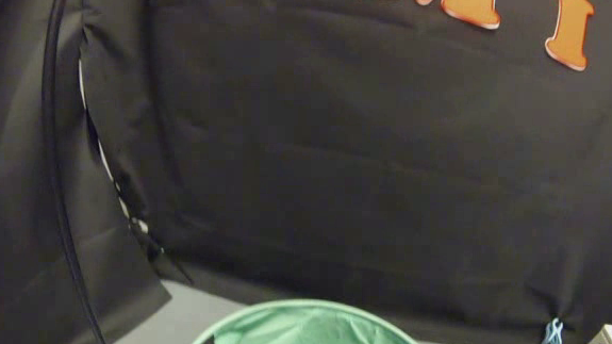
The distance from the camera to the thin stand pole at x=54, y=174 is 12.9 inches.
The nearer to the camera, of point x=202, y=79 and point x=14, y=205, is point x=14, y=205.
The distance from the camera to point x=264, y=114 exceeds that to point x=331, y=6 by 4.8 inches.
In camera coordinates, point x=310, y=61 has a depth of 28.7 inches.
